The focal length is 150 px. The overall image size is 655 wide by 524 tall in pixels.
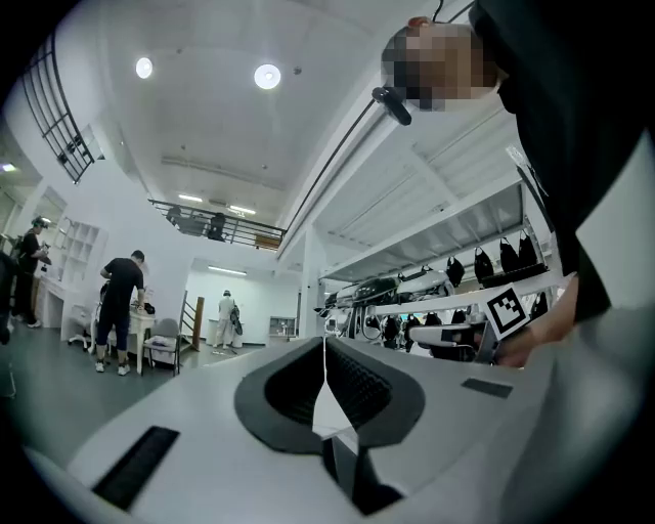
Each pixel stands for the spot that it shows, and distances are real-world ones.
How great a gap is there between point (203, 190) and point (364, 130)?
745.9cm

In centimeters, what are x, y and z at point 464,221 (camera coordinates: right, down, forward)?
(75.2, -22.4, 66.1)

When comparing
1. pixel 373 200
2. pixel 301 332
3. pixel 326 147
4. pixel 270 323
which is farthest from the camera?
pixel 270 323

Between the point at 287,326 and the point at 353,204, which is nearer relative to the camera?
the point at 353,204

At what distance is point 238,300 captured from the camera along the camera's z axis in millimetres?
4562

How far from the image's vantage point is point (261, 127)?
3438mm

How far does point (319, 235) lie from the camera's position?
2168 millimetres

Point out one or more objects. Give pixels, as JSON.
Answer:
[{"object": "distant person", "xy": [120, 308]}]

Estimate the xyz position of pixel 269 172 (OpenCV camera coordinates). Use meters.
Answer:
(-2.058, -3.320, 5.024)

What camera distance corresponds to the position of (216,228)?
3.974m

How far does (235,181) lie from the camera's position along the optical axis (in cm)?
528.0

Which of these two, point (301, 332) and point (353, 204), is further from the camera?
point (353, 204)

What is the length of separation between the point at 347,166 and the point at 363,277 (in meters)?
1.304

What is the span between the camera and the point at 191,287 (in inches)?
153.50

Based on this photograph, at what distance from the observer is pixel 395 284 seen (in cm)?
106.0

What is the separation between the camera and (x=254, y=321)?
15.165 feet

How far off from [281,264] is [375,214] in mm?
2711

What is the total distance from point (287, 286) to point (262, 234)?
6.660 ft
